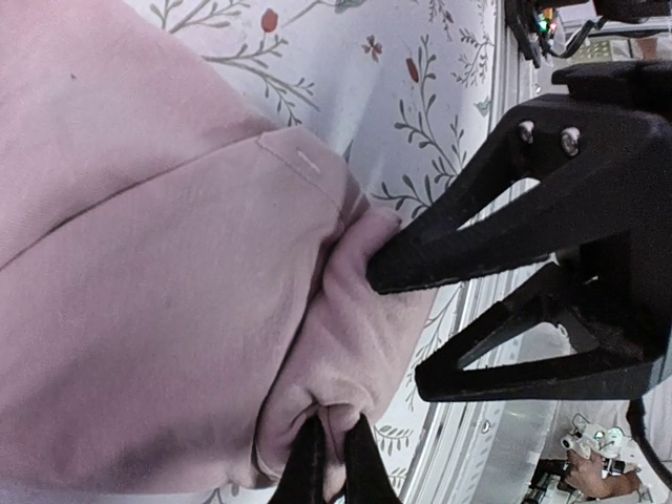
From the lens, pixel column 145, row 74 is about 0.058 meters away.
Straight-line distance, pixel column 555, row 378 to pixel column 596, row 270: 0.047 meters.
From the lens, pixel column 612, row 79 is about 0.076 meters away.
The distance separating pixel column 238, row 352 and pixel column 145, row 74 is roughly 0.062 meters.
In the comparison between pixel column 239, row 334 and pixel column 470, row 192, the closer to the camera is pixel column 239, row 334.
Looking through the camera, pixel column 596, row 270 is about 0.105 meters away.
The range from the camera to pixel column 238, row 352 is 0.074 meters.
